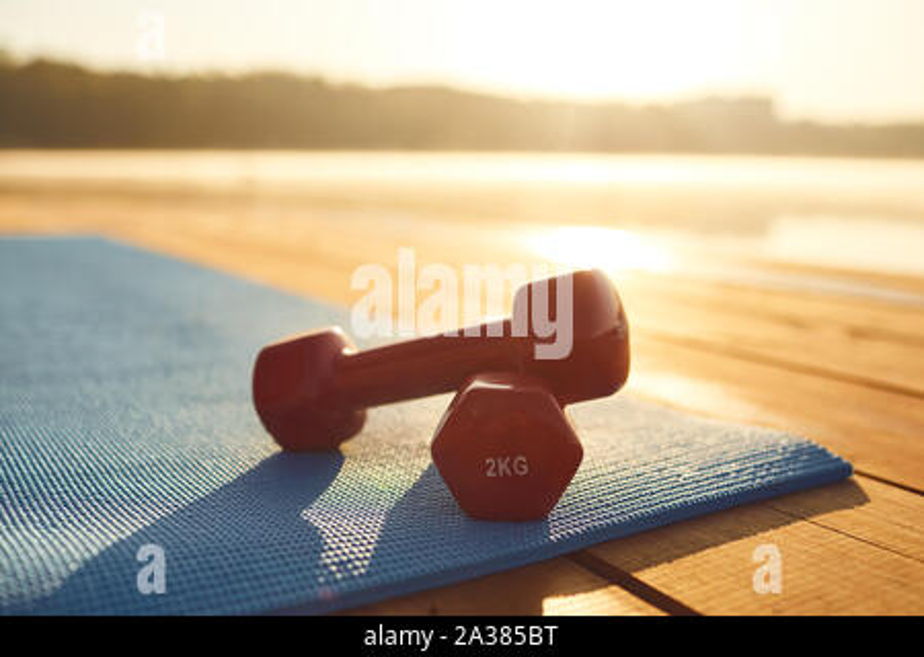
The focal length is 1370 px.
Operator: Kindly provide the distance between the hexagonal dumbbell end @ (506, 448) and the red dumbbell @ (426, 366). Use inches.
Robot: 3.3 inches.
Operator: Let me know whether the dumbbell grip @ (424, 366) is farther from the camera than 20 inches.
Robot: Yes.
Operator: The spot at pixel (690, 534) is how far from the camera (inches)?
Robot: 23.1 inches.
